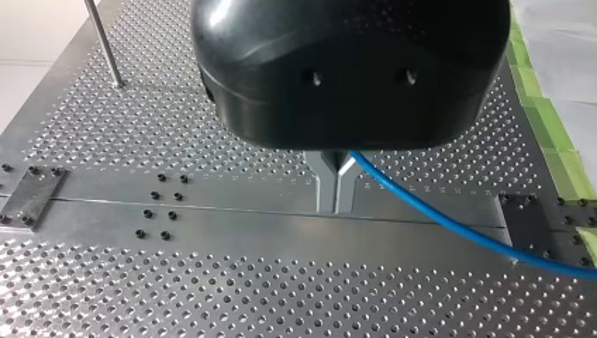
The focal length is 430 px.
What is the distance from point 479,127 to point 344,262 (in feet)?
1.06

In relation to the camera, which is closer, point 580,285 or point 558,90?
point 580,285

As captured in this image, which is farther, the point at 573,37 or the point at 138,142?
the point at 573,37

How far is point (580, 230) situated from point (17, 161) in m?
0.75

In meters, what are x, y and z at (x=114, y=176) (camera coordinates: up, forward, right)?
(0.008, 0.577, -0.253)

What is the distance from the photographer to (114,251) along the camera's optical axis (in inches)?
19.77

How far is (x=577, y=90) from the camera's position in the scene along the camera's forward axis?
0.72m

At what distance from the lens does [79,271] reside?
1.590 ft

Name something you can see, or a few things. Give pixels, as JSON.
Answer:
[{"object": "blue cable", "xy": [452, 224]}]

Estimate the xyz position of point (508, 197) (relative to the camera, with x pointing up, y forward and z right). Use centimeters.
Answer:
(-2.0, 56.0, 26.8)

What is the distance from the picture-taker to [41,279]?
0.48m

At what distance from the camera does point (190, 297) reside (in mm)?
472

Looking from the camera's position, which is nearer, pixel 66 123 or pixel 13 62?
pixel 66 123

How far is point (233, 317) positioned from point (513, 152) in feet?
1.49

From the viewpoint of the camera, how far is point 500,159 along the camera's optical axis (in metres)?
0.61

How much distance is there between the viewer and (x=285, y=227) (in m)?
0.53

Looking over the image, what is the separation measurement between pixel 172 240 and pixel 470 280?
35.1cm

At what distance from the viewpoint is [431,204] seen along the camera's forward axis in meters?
0.56
